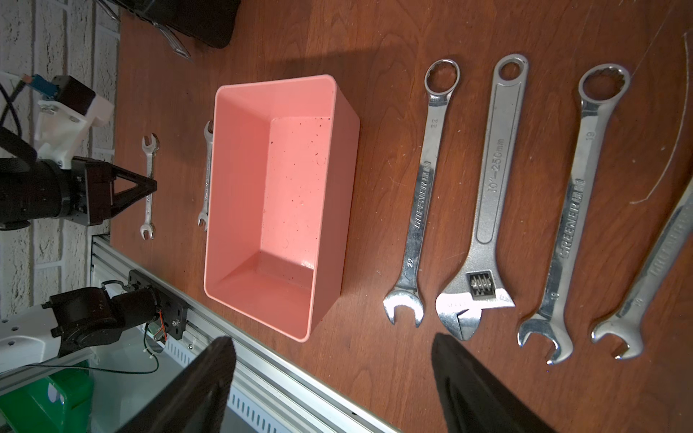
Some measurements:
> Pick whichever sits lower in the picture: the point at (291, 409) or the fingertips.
The point at (291, 409) is lower in the picture.
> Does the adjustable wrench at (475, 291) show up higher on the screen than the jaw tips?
Yes.
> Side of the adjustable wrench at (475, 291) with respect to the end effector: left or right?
Looks like right.
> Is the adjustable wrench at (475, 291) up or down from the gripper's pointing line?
It's down in the gripper's frame.
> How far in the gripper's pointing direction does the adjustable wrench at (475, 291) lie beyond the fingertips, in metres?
Roughly 0.114 metres.
